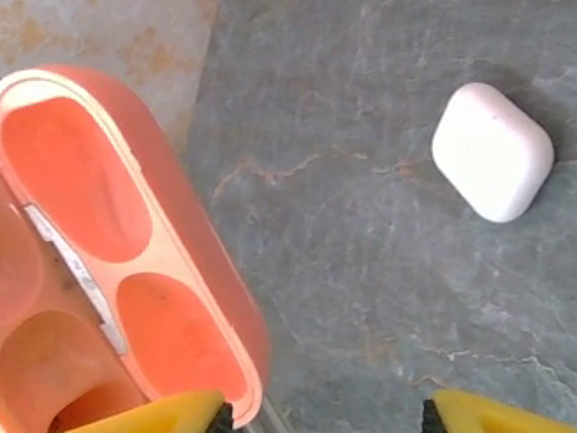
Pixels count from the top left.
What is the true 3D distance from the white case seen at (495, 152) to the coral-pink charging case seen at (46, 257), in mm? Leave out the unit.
199
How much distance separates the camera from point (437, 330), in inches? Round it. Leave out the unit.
13
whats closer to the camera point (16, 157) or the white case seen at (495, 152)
point (16, 157)
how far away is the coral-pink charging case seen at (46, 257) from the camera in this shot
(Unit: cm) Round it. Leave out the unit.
12
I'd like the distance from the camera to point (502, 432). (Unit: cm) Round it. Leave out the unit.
8
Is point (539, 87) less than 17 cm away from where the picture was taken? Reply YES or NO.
NO
